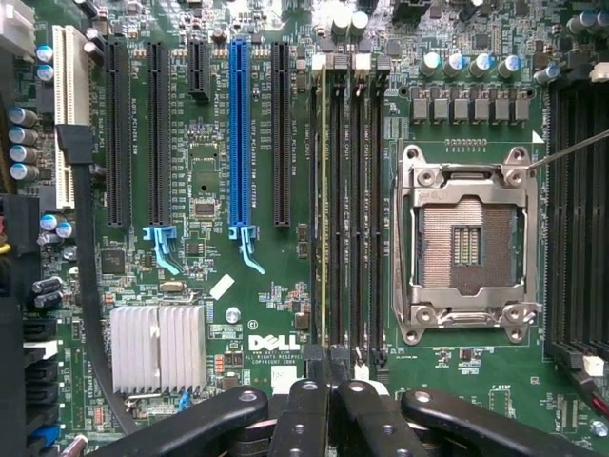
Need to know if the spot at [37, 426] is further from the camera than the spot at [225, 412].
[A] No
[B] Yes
[B] Yes
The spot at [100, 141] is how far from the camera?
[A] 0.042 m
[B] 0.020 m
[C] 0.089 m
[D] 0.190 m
[D] 0.190 m
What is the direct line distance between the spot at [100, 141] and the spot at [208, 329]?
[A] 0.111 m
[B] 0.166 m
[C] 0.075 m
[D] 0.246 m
[A] 0.111 m
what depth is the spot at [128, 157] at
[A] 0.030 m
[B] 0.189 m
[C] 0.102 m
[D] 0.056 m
[B] 0.189 m
